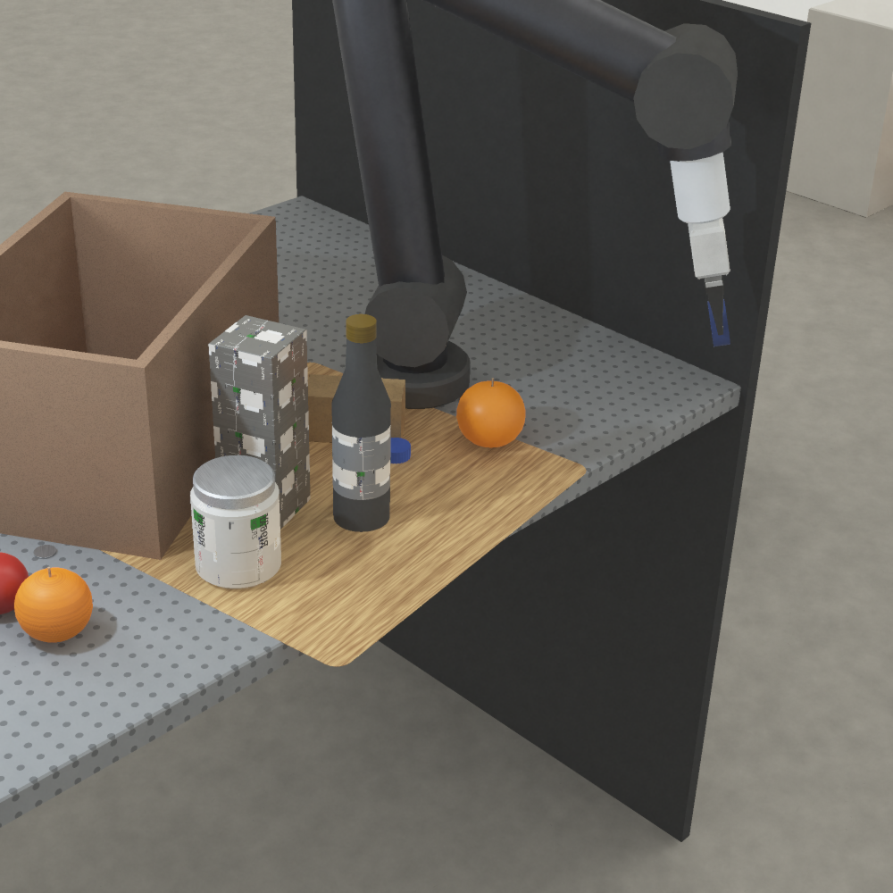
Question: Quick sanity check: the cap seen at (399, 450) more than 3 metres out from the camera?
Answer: No

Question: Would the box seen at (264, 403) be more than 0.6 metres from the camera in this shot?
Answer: Yes

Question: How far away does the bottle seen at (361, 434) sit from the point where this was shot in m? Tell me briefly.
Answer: About 1.55 metres.

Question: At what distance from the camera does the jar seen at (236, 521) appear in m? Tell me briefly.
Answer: Roughly 1.47 metres from the viewpoint.

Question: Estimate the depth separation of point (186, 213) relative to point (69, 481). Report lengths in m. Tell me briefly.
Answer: My estimate is 0.24 metres.

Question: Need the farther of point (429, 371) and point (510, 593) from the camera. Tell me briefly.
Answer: The more distant is point (510, 593).

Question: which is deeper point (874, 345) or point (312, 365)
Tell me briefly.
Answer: That's point (874, 345).

